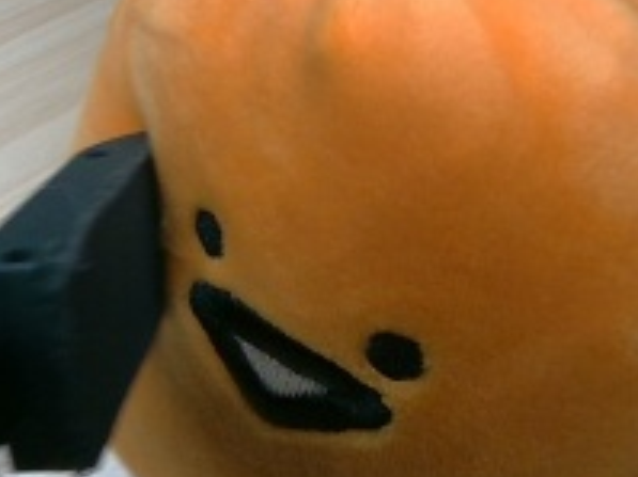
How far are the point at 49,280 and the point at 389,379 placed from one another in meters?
0.04

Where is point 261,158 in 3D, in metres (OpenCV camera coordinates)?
(-0.006, -0.009, 0.080)

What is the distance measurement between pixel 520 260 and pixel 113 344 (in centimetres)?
4.7

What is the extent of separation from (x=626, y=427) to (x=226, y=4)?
69 mm

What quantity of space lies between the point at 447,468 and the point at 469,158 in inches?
1.48

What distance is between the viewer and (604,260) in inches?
2.91

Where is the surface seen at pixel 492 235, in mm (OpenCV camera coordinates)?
(19, 0, 74)

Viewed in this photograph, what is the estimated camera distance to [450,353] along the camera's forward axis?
7.9 centimetres

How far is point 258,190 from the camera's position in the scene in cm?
8.0

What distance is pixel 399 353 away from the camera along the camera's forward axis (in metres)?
0.08

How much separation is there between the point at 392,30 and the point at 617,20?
0.03 metres

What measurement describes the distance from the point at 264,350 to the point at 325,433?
1.2 cm

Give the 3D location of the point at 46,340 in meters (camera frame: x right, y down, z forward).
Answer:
(-0.027, 0.010, 0.072)

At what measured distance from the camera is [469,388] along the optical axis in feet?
0.26

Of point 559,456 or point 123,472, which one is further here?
point 123,472

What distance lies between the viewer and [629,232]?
0.241ft

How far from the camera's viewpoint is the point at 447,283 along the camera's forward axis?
7.6 cm

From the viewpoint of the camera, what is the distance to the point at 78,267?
7.3 centimetres

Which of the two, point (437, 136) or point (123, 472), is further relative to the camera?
point (123, 472)

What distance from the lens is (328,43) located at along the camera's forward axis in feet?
0.24

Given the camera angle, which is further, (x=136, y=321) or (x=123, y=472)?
(x=123, y=472)
